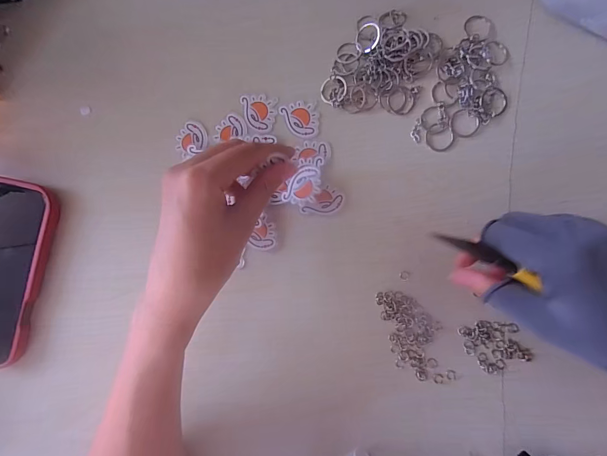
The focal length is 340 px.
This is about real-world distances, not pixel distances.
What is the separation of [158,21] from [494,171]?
0.37 meters

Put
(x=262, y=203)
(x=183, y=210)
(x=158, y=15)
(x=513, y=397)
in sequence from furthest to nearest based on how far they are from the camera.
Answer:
(x=158, y=15)
(x=513, y=397)
(x=262, y=203)
(x=183, y=210)

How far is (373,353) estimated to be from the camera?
286mm

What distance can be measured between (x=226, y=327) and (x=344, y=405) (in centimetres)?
12.1

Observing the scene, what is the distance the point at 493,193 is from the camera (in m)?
0.28

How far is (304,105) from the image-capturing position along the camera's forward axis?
1.005ft

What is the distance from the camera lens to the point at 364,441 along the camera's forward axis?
10.98 inches

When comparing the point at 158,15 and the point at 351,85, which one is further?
the point at 158,15

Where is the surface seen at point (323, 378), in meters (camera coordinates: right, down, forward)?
(0.017, 0.130, 0.294)

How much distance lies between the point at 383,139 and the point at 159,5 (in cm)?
28.0

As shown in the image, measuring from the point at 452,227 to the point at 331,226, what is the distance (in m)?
0.10

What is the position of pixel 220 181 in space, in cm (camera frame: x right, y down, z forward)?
(-4.8, -2.7, 19.7)

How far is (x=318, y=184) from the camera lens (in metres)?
0.29

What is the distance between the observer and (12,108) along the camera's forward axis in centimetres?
32.9

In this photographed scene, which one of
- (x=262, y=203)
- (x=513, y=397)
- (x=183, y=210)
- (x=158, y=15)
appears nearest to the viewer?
(x=183, y=210)

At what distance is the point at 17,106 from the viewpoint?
1.081ft

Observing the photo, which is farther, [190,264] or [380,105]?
[380,105]

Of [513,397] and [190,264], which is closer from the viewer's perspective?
[190,264]

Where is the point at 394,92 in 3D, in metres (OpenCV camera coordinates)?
(0.079, -0.118, 0.297)

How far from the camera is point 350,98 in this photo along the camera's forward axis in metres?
0.30

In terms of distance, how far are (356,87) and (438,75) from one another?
0.07 m

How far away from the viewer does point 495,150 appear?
288mm

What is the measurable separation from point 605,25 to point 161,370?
42.0 centimetres
